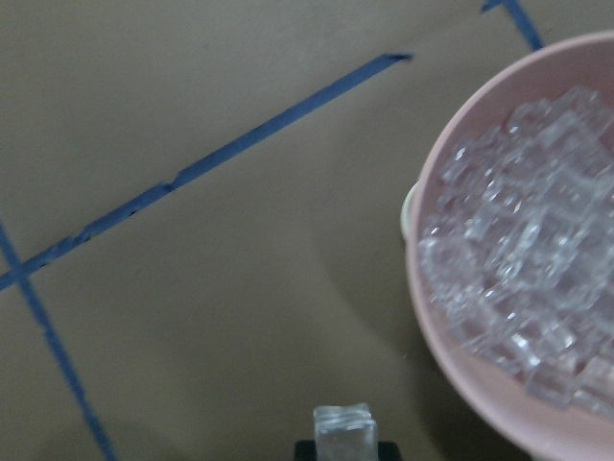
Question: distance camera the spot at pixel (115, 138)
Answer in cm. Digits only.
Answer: 32.3

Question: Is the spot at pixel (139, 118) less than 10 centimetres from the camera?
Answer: Nope.

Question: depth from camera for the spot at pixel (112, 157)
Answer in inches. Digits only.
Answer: 12.7

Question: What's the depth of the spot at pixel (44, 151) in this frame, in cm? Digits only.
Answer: 32.7

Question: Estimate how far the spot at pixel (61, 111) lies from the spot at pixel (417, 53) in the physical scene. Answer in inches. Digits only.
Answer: 10.3

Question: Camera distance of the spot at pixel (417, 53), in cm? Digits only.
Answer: 30.5

